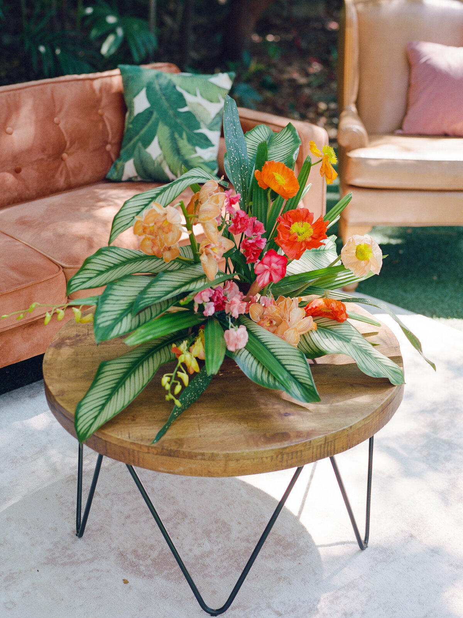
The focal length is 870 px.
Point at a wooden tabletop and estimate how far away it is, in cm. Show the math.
Position in the image: (226, 411)
Edge pixels: (48, 404), (389, 416)
Size in pixels = sqrt((389 - 48)**2 + (416 - 404)**2) = 341 px
Physical size ~ 71.3 cm
Depth = focal length * physical size / size in pixels = 870 * 71.3 / 341 = 181.9 cm
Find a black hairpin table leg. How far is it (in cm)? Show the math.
Position in the image: (348, 505)
Edge pixels: (362, 549), (371, 435)
Size in pixels = sqrt((371 - 362)**2 + (549 - 435)**2) = 114 px
Physical size ~ 27.8 cm
Depth = focal length * physical size / size in pixels = 870 * 27.8 / 114 = 212.2 cm
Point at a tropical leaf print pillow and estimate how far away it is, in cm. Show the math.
Position in the image: (169, 123)
Edge pixels: (127, 179), (216, 73)
Size in pixels = sqrt((216 - 127)**2 + (179 - 73)**2) = 138 px
Physical size ~ 50.1 cm
Depth = focal length * physical size / size in pixels = 870 * 50.1 / 138 = 315.8 cm
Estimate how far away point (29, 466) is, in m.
2.367
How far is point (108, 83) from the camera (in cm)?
324.6
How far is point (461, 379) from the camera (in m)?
2.804
